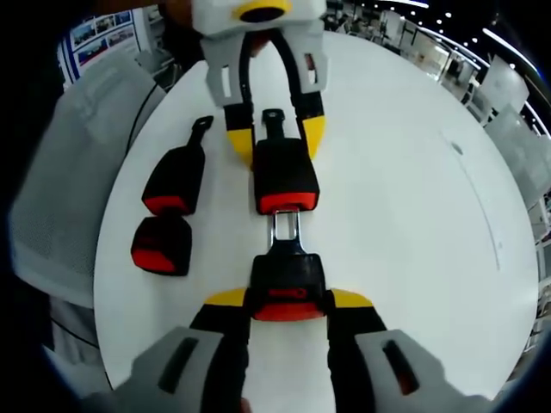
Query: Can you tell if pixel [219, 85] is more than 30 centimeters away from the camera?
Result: no
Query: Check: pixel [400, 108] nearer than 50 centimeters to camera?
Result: yes
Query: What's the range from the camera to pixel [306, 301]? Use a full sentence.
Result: In this image, the depth of pixel [306, 301] is roughly 10.1 centimeters.
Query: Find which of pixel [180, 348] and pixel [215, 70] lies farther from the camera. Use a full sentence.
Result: In terms of distance to the camera, between pixel [180, 348] and pixel [215, 70] the larger belongs to pixel [215, 70].
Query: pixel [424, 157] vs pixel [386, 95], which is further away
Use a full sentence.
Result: Depth comparison of pixel [424, 157] and pixel [386, 95]: the farther is pixel [386, 95].
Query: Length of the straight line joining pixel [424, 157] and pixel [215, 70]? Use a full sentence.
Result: The real-world distance between pixel [424, 157] and pixel [215, 70] is approximately 28.8 centimeters.
